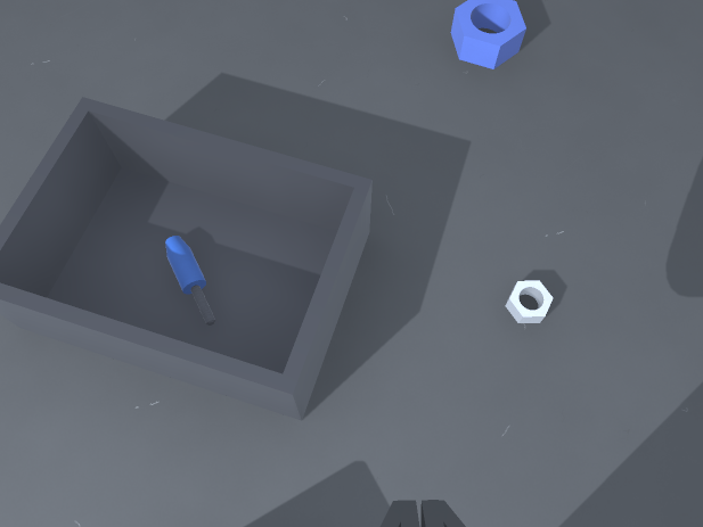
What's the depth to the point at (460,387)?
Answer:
26.1 cm
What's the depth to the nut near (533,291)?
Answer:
27.4 cm
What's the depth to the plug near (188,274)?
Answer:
26.7 cm
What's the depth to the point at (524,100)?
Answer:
32.1 cm
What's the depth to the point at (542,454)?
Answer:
25.0 cm
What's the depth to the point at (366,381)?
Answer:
26.2 cm
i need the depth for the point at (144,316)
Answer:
27.1 cm
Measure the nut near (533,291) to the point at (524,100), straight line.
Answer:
10.5 cm
